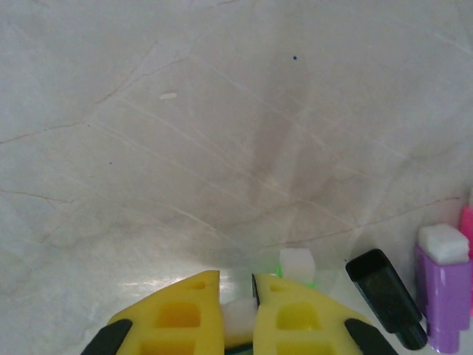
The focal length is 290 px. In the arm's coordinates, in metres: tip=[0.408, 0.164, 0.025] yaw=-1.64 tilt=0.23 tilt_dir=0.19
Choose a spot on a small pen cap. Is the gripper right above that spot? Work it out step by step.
Small pen cap: at (238, 316)
Spot straight below the gripper: (237, 288)
Error right in the picture: about 0.002 m
Error up in the picture: about 0.006 m (as if seen from straight overhead; perspective puts the point's pixel below the landing spot)
Picture right, in the arm's axes = (cos(yaw), sin(yaw)) = (cos(-1.64), sin(-1.64)) = (-0.069, -0.998)
Picture up, in the arm's axes = (-sin(yaw), cos(yaw)) = (0.998, -0.069)
Move = error right * picture right + error up * picture up = 0.002 * (-0.069, -0.998) + 0.006 * (0.998, -0.069) = (0.006, -0.002) m
Goal = tip + move = (0.408, 0.164) + (0.006, -0.002) = (0.414, 0.162) m
Length of the move = sqrt(0.006^2 + (-0.002)^2) = 0.006 m
Lined up (within 0.02 m)? 0.006 < 0.02, so yes
